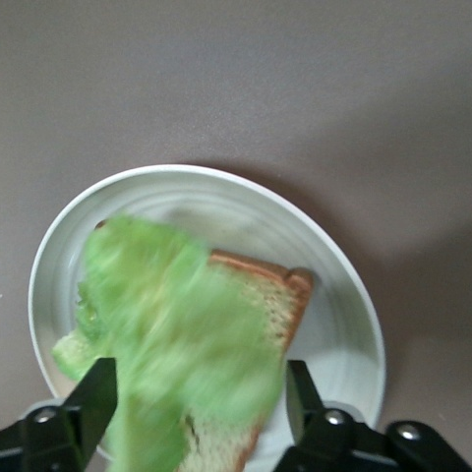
Input: Please say whether the bread slice at column 271, row 295 lies to the right of the robot's hand.
Output: Yep
Input: am i left of the lettuce leaf at column 174, row 329
Output: Nope
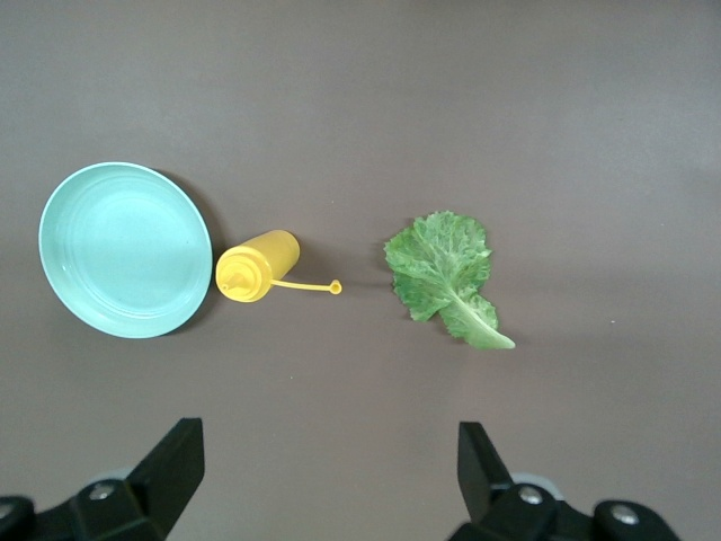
Input: Please say whether the tipped yellow squeeze bottle lies to the right of the robot's hand.
Output: Nope
Input: am i left of the lettuce leaf
Output: Yep
